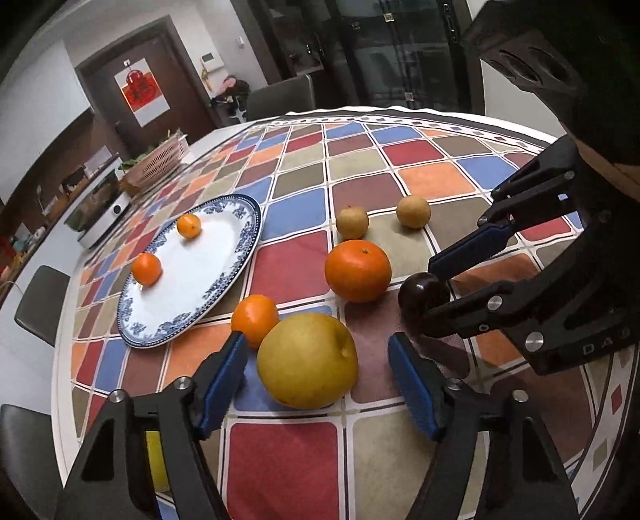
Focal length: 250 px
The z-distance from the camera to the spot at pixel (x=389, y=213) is 203 mm.
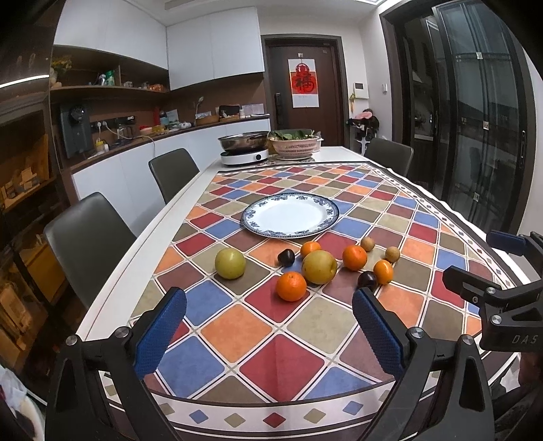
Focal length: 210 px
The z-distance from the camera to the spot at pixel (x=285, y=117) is 2313 mm.
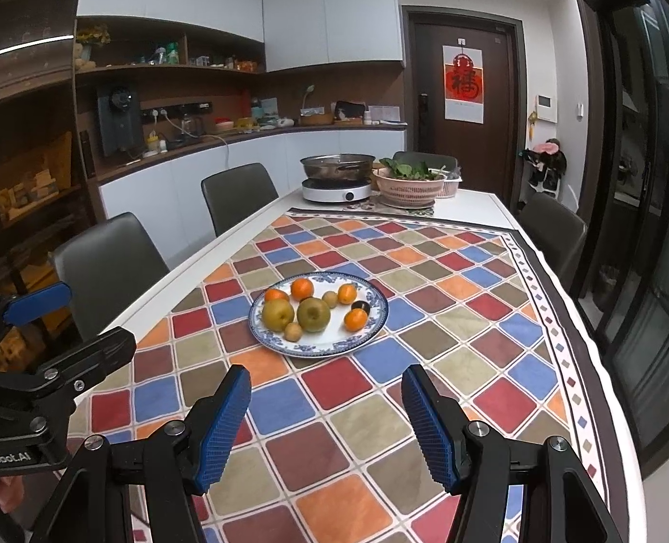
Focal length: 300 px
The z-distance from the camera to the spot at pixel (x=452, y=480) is 61 mm.
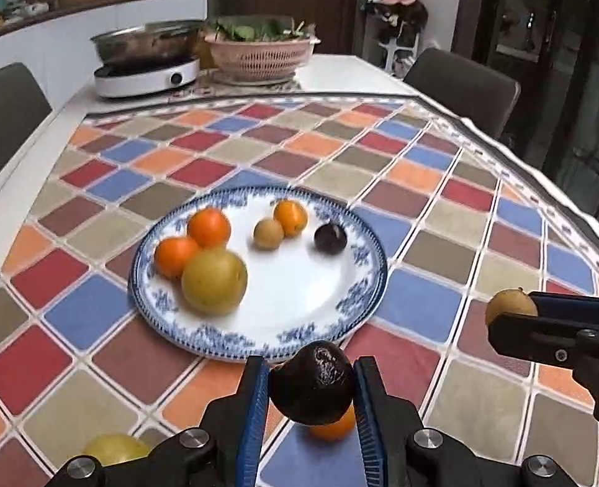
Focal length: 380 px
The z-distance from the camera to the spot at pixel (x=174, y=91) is 769 mm.
